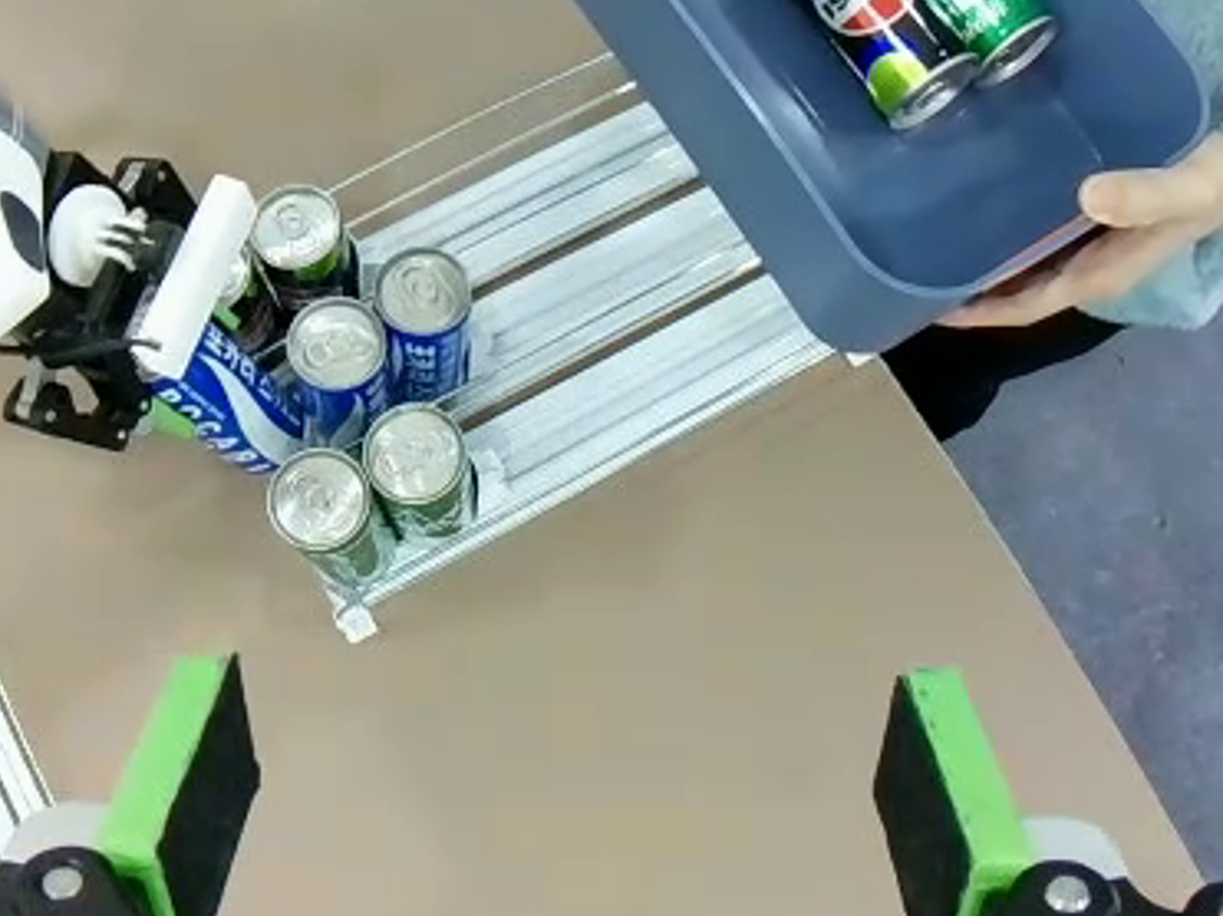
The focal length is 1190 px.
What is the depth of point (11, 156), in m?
0.404
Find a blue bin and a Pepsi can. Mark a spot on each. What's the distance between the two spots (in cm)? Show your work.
Blue bin: pixel (954, 219), depth ≈ 52.9 cm
Pepsi can: pixel (337, 341), depth ≈ 60.4 cm
Difference across the image ≈ 30.2 cm
Depth difference = 60.4 - 52.9 = 7.5 cm
Distance = sqrt(difference across the image^2 + depth difference^2) = sqrt(30.2^2 + 7.5^2) = 31.1 cm
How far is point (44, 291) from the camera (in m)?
0.394
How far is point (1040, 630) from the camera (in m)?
0.702
